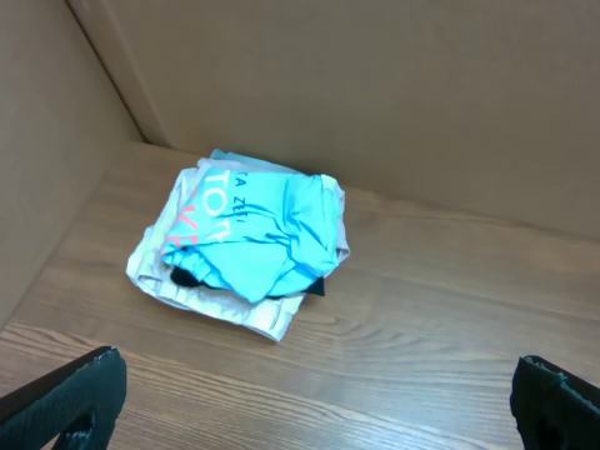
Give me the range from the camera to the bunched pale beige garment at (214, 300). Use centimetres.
56.2
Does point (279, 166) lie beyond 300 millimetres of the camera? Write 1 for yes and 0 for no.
1
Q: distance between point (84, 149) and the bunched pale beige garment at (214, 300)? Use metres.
0.354
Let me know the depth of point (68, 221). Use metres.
0.696
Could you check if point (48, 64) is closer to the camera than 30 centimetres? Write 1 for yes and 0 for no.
0
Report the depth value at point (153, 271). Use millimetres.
563
